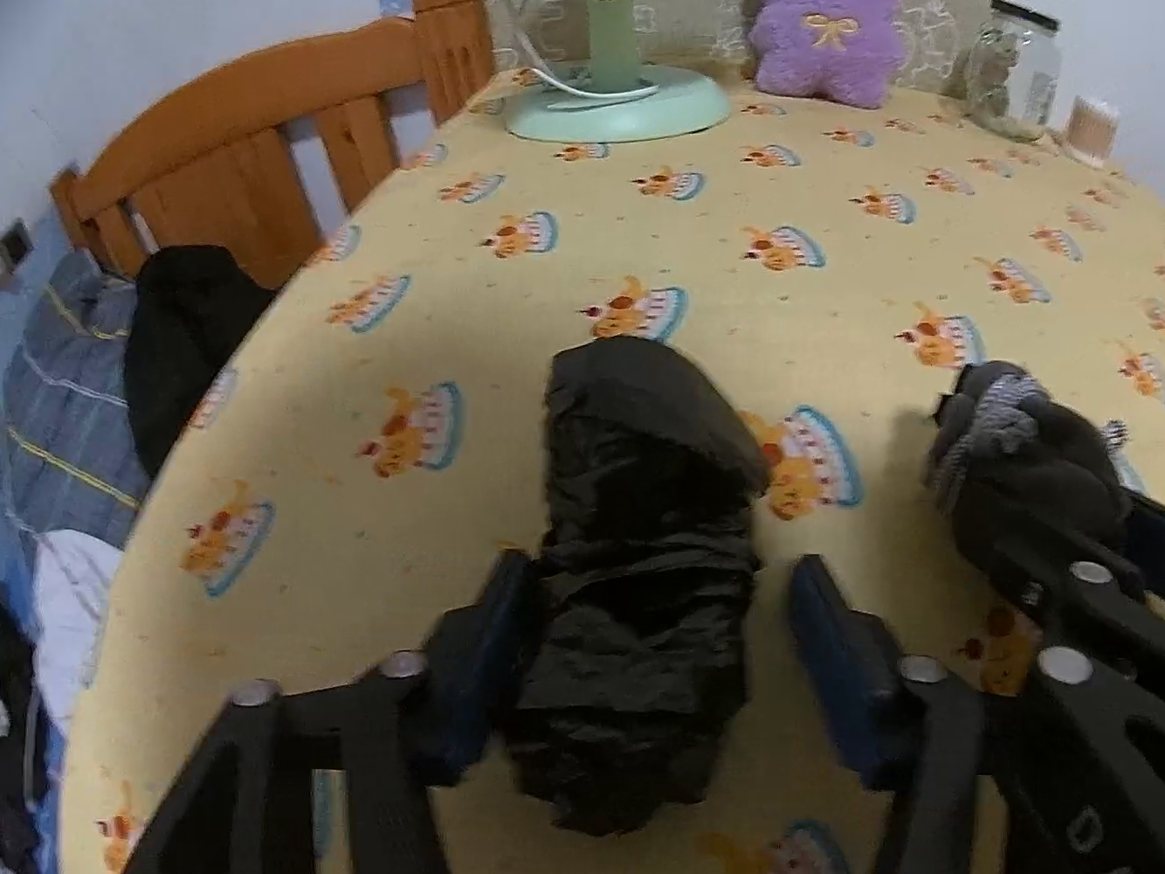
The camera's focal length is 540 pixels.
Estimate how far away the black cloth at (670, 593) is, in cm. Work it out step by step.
True size ≈ 3.9 cm
Opposite edges: (544, 577), (748, 603)
Size in pixels = √((748 − 544)² + (603 − 577)²) = 206 px
Depth = focal length × true size / size in pixels = 540 × 3.9 / 206 = 10.2 cm
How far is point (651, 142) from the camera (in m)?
0.321
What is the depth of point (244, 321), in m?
0.511
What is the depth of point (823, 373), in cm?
17.4
